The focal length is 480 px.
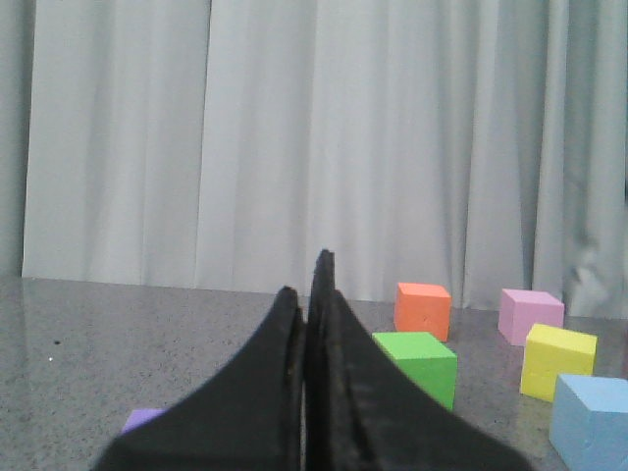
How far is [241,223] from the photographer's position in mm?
796

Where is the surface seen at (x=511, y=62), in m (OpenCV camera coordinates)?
(0.300, -0.231, 0.740)

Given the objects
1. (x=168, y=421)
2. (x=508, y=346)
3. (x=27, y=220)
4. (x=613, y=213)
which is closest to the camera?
(x=168, y=421)

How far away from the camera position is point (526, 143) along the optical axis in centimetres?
76.8

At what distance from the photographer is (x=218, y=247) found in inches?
31.34

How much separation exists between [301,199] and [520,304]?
0.36m

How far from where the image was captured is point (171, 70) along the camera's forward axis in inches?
30.51

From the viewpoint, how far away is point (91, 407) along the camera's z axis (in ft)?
1.40

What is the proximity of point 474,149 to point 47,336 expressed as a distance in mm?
644

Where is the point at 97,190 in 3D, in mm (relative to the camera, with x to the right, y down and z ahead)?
(-361, -38, 804)

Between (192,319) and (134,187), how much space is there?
265 millimetres

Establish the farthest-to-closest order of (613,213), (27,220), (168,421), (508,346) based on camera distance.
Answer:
1. (27,220)
2. (613,213)
3. (508,346)
4. (168,421)

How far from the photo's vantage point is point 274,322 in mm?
101

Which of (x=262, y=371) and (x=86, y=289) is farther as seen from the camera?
(x=86, y=289)

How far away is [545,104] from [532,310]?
32.5 cm

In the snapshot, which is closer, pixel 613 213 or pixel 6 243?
pixel 613 213

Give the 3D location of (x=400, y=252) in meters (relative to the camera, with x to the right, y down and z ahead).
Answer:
(0.141, 0.064, 0.788)

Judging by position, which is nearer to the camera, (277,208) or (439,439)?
(439,439)

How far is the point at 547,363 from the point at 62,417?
0.45 metres

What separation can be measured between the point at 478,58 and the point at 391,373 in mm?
759

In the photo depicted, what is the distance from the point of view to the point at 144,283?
2.646 feet

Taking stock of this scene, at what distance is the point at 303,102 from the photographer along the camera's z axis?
786 millimetres

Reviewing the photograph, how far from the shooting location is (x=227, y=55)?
0.77 metres
